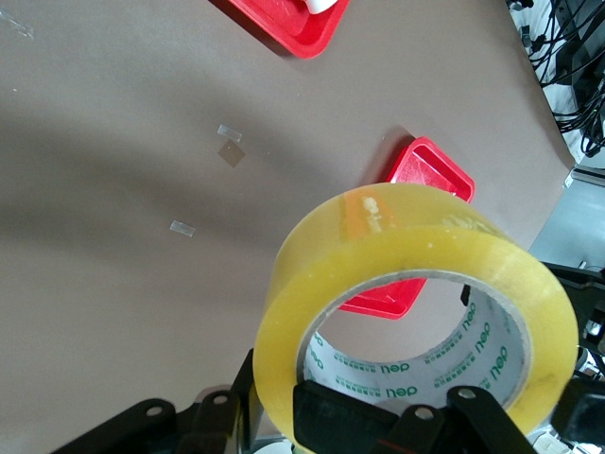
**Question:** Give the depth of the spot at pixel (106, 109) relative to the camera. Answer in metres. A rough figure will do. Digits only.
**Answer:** 0.37

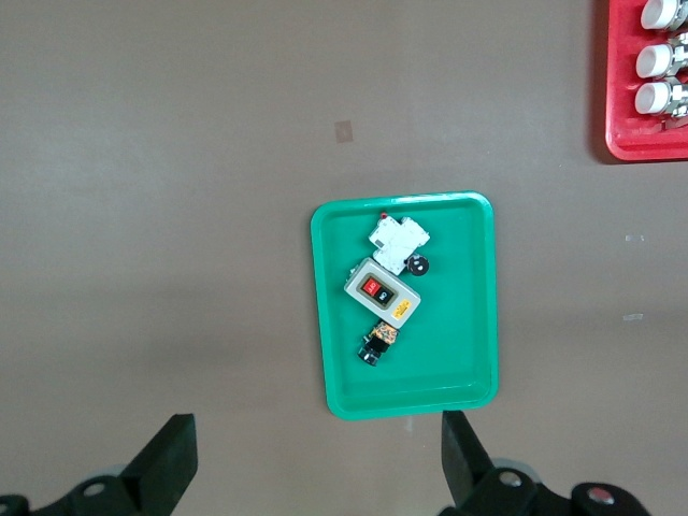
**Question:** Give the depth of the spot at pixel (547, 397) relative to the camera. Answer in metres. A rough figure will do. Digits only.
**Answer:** 0.67

